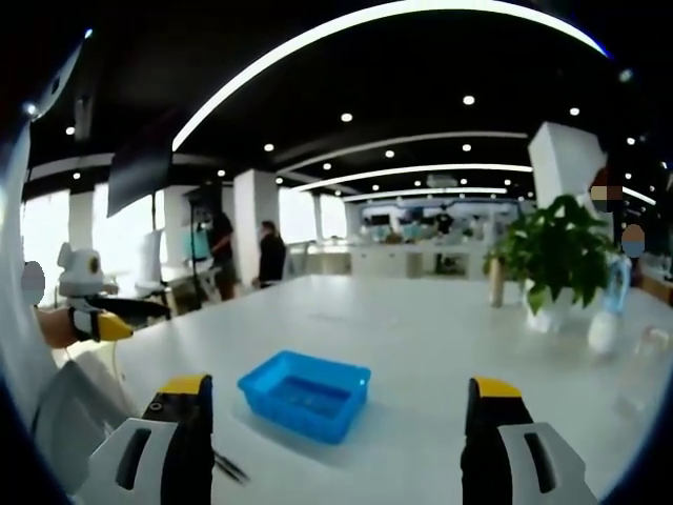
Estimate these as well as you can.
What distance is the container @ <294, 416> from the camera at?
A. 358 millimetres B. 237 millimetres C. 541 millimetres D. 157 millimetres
B
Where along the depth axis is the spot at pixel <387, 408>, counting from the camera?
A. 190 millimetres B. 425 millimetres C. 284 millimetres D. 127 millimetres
C
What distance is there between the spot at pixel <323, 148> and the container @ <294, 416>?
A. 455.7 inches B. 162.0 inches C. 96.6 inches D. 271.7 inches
B
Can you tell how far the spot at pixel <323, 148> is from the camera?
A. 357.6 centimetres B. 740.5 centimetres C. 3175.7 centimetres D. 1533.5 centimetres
A
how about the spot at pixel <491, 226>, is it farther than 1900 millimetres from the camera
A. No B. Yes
B
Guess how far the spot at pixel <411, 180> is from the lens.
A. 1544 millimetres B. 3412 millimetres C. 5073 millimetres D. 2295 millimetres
C
